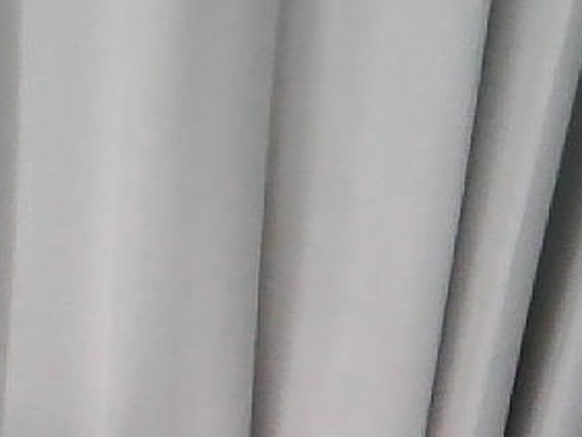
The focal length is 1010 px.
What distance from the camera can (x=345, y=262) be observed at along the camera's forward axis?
2.026 ft

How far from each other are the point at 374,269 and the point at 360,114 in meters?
0.093

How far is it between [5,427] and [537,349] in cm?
34.9

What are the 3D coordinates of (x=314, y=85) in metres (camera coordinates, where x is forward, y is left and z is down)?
(0.603, -0.014, -0.078)

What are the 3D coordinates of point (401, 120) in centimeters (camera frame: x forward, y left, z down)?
(59.0, -6.3, -5.6)

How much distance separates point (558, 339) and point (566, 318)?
1.5 cm

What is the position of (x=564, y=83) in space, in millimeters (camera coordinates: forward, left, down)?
(576, -152, -74)

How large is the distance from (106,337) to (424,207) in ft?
0.689

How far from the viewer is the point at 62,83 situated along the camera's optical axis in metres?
0.604

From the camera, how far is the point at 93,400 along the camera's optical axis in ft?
2.086

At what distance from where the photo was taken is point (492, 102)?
0.587 meters

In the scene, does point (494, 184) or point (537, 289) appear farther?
point (537, 289)

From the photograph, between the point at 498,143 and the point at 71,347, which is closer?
the point at 498,143

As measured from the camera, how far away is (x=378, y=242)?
1.994 ft

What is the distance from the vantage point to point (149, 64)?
0.570 m

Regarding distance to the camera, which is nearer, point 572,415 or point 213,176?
point 213,176

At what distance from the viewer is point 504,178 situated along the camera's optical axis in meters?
0.592

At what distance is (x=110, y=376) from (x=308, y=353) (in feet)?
0.410

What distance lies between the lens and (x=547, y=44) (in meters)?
0.568

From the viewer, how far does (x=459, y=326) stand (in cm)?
61.8

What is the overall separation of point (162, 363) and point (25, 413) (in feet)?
0.358
